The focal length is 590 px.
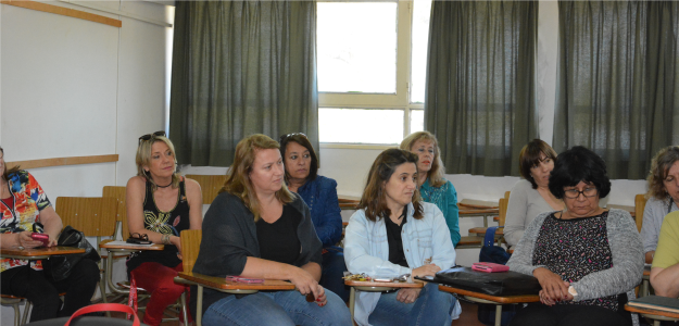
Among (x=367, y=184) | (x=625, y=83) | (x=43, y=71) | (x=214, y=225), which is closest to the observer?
(x=214, y=225)

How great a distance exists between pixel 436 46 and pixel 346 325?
327 cm

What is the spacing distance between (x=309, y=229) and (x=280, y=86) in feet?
9.32

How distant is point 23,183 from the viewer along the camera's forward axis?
341 cm

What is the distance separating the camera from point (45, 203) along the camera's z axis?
352cm

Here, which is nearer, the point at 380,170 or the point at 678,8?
the point at 380,170

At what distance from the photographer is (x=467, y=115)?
205 inches

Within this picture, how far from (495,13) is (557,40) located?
62 cm

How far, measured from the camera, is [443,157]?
17.2ft

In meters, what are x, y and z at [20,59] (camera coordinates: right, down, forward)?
(-2.17, -0.70, 4.00)

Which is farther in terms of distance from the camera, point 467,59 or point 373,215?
point 467,59

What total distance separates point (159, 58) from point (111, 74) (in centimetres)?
74

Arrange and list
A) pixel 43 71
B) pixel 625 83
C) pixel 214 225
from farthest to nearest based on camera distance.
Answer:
1. pixel 625 83
2. pixel 43 71
3. pixel 214 225

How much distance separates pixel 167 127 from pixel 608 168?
4.02m

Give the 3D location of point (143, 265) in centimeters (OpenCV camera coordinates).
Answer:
(-114, 60, 343)

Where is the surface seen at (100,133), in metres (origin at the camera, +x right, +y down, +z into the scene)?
(-1.92, -0.24, 4.73)

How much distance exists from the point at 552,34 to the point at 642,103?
3.18 feet

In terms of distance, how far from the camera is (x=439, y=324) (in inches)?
107

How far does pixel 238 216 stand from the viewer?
2609 millimetres

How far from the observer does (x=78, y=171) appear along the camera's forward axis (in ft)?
14.9

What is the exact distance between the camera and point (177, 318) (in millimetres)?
3717

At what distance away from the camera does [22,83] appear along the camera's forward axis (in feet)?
13.2

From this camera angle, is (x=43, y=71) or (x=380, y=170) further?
(x=43, y=71)
